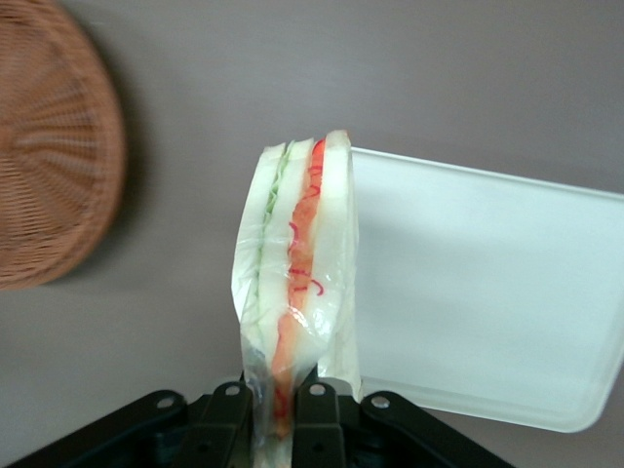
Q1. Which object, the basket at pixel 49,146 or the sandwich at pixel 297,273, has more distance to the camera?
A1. The more distant is the basket.

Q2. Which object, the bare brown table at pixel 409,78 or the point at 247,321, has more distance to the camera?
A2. The more distant is the bare brown table at pixel 409,78.

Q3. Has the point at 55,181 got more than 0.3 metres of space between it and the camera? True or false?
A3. true

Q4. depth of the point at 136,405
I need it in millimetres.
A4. Roughly 108 millimetres from the viewpoint.

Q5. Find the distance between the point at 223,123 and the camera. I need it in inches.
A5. Its depth is about 14.8 inches.

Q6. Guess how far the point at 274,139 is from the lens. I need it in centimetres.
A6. Approximately 37.7 centimetres.

